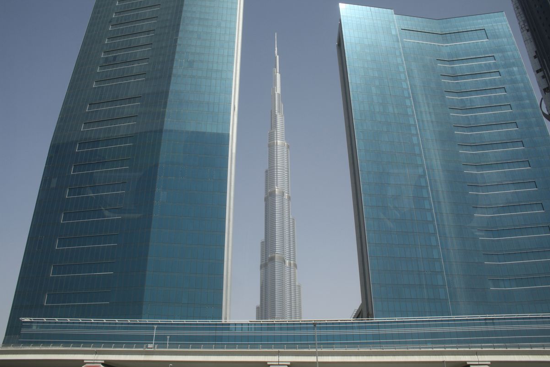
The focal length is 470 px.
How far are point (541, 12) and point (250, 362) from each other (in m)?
71.7

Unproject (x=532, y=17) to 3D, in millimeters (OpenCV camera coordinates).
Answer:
(41845, -27037, 75950)

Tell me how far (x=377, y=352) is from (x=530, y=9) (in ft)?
202

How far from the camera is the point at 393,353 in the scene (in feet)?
252

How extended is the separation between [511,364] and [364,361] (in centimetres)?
2394

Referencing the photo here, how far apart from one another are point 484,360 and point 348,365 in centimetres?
2189

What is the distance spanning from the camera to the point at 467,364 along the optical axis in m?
76.4

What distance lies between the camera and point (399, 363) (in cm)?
7677

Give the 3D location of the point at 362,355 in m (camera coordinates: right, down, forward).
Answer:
(14.60, 28.53, 77.70)

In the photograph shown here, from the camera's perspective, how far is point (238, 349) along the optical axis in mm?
79756

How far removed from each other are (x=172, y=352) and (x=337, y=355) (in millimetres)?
28057

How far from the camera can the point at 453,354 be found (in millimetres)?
76649

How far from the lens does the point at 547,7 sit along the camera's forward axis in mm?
66824

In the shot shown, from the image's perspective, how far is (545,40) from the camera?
71.5 meters

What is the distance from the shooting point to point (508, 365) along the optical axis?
76.8m

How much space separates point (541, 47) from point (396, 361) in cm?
5567

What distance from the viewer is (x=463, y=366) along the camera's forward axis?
7721cm

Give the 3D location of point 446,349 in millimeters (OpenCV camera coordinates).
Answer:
(28245, 27277, 76773)
